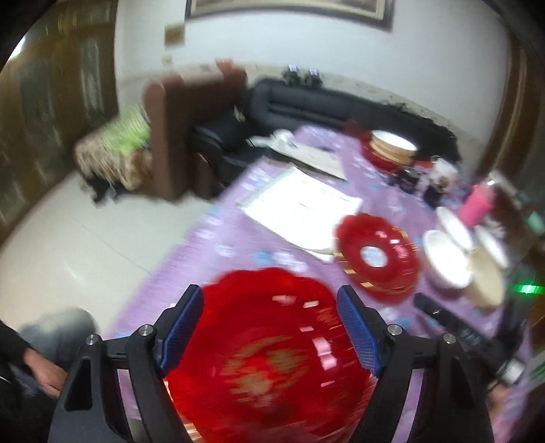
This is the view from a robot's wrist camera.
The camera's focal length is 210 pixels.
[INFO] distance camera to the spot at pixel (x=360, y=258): 30.9 cm
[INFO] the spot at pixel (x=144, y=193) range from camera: 148.5 cm
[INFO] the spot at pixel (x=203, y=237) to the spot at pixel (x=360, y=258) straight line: 24.2 cm
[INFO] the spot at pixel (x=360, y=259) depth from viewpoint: 30.7 cm
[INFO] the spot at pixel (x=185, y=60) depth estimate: 150.6 cm
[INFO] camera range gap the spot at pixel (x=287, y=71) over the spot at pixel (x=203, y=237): 99.2 cm
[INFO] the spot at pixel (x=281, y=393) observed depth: 16.0 cm
